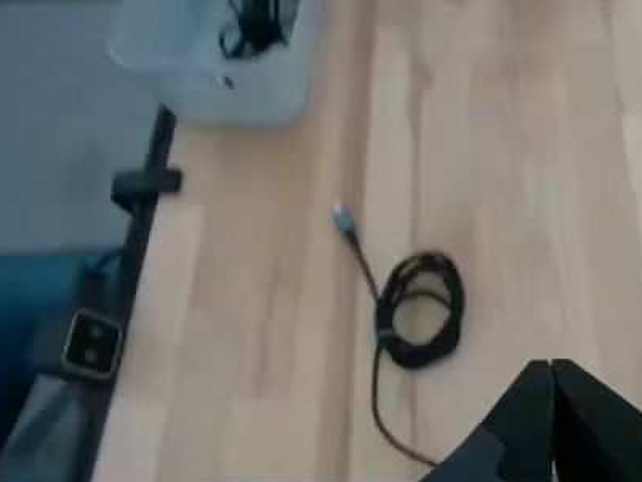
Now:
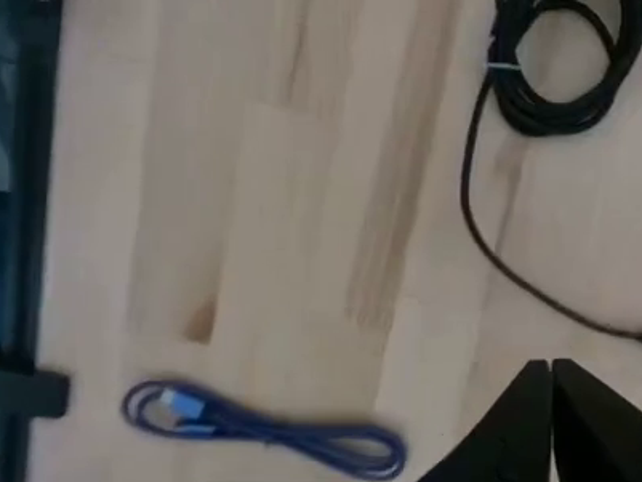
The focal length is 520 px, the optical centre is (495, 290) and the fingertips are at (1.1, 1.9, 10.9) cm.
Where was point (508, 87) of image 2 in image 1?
[394, 343]
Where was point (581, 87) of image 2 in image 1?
[436, 330]
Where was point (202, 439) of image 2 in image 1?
out of view
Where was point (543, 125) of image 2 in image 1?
[421, 357]
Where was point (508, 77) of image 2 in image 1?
[392, 339]
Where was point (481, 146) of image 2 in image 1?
[383, 386]
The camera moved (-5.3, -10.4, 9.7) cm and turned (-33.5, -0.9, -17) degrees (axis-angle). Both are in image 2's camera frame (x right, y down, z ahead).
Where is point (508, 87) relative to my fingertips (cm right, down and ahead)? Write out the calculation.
In image 1: (394, 343)
Lens distortion: small
With the camera's turn undone = (394, 343) rotated by (33.5, 0.9, 17) degrees = (427, -15)
Shift in y = -15 - 87 = -102 px
Pixels from centre = -15 - 290 = -305 px
Depth = (focal length * move down - pixels from centre * move ahead) / shift = (520 * (-10.4) - (-305) * 9.7) / (-102) = (-5408 - (-2958.5)) / (-102) = -2449.5 / (-102) = 24.0 cm
Right of the camera = (x - centre x) * depth / focal length = (508 - 495) * 24.0 / 520 = 0.6 cm
Down from the camera = (y - centre y) * depth / focal length = (87 - 290) * 24.0 / 520 = -9.4 cm
From the fingertips = (right, down, depth) - fingertips = (0.6, -9.4, 24.0) - (1.1, 1.9, 10.9) = (-0.5, -11.3, 13.1) cm
Between the fingers? no
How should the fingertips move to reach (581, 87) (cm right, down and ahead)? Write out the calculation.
In image 1: (436, 330)
Lens distortion: small
With the camera's turn undone = (436, 330) rotated by (33.5, 0.9, 17) degrees = (476, -16)
Shift in x = 476 - 581 = -105 px
Pixels from centre = 476 - 495 = -19 px
Depth = (focal length * move right - pixels from centre * move ahead) / shift = (520 * (-5.3) - (-19) * 9.7) / (-105) = (-2756 - (-184.3)) / (-105) = -2571.7 / (-105) = 24.5 cm
Right of the camera = (x - centre x) * depth / focal length = (581 - 495) * 24.5 / 520 = 4.1 cm
Down from the camera = (y - centre y) * depth / focal length = (87 - 290) * 24.5 / 520 = -9.6 cm
From the fingertips = (right, down, depth) - fingertips = (4.1, -9.6, 24.5) - (1.1, 1.9, 10.9) = (3.0, -11.5, 13.6) cm
Between the fingers? no
